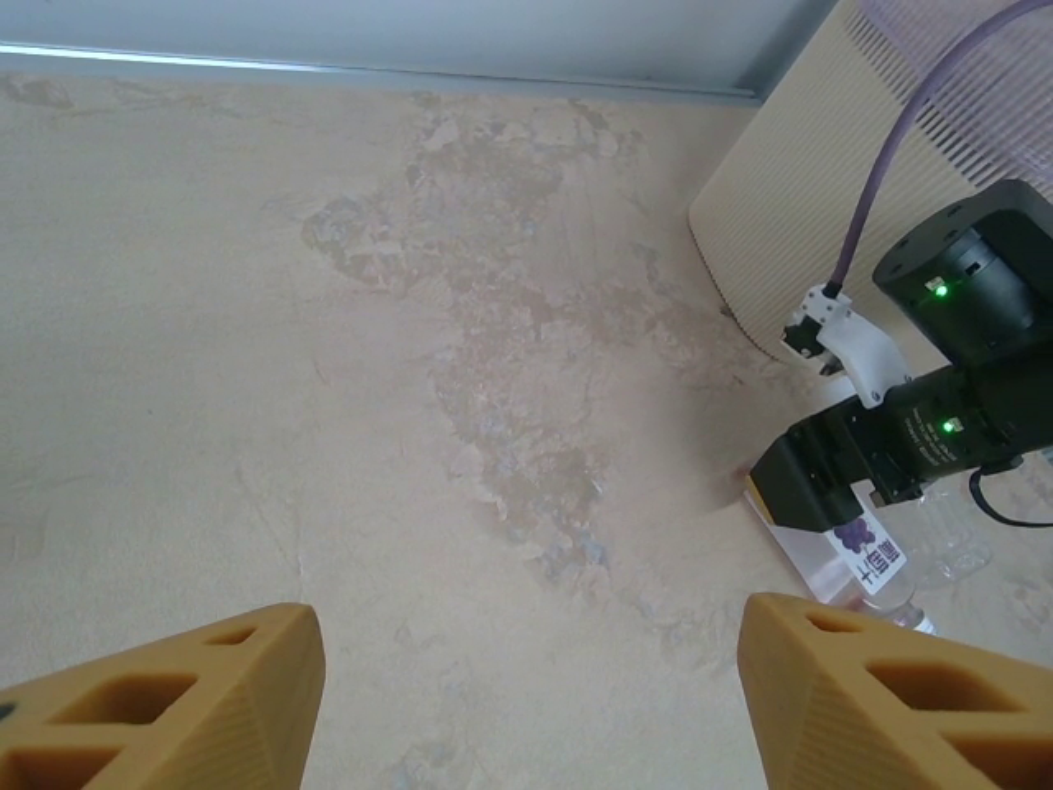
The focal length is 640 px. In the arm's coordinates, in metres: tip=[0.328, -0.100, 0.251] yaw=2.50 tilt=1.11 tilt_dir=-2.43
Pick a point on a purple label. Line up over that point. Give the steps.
Purple label: at (872, 562)
Going straight down, the gripper lands at: (305, 758)
Gap right in the image ≈ 0.334 m
Gap up in the image ≈ 0.122 m
Image right, in the arm's axes = (cos(yaw), sin(yaw)) = (cos(2.50), sin(2.50)) = (-0.801, 0.598)
Image up, in the arm's axes = (-sin(yaw), cos(yaw)) = (-0.598, -0.801)
Move = gap right · image right + gap up · image up = 0.334 · (-0.801, 0.598) + 0.122 · (-0.598, -0.801) = (-0.340, 0.102) m
New position = tip + move = (0.328, -0.100) + (-0.340, 0.102) = (-0.012, 0.002) m
Length of the move = √((-0.340)² + 0.102²) = 0.355 m
Lined up to begin with (within 0.02 m)? 0.355 ≥ 0.02, so no
